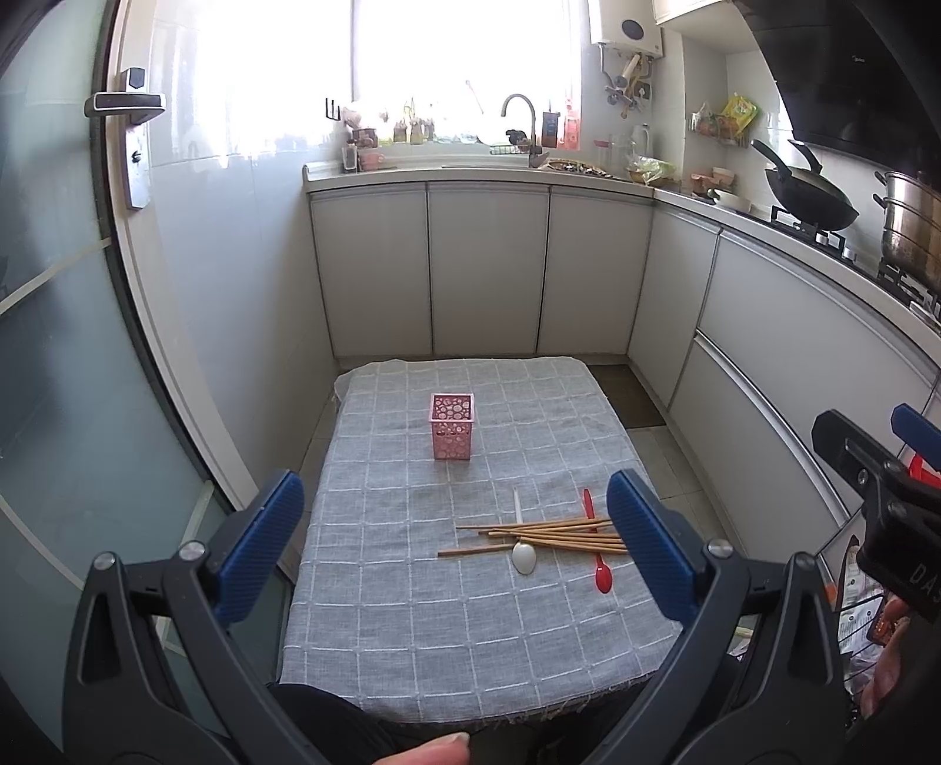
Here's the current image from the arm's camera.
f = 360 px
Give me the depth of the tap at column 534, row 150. 133.1 centimetres
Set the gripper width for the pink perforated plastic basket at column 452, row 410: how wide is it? 6.6 centimetres
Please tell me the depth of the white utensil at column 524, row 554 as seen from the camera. 47.1 centimetres
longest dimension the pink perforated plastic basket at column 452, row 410 11.5 centimetres
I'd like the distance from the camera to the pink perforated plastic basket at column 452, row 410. 64.8 centimetres
